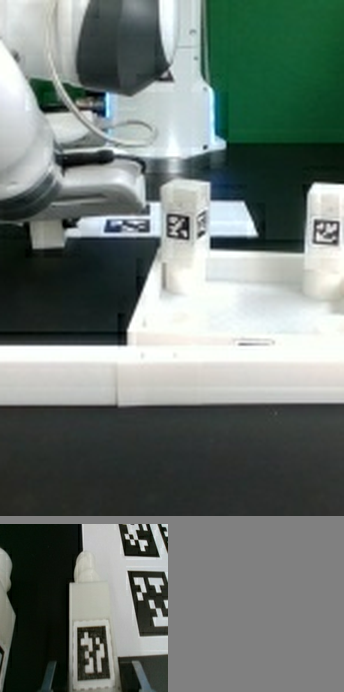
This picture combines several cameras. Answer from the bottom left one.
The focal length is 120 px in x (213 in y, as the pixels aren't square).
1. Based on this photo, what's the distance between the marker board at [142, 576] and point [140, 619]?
1.4 inches.
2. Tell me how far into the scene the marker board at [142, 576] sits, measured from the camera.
5.6 inches.
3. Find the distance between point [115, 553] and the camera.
5.9 inches.
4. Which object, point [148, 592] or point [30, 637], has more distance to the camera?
Point [148, 592].
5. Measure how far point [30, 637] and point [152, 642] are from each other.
4.5 inches.
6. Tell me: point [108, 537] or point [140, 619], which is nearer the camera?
Point [140, 619].
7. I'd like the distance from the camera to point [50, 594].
4.8 inches.
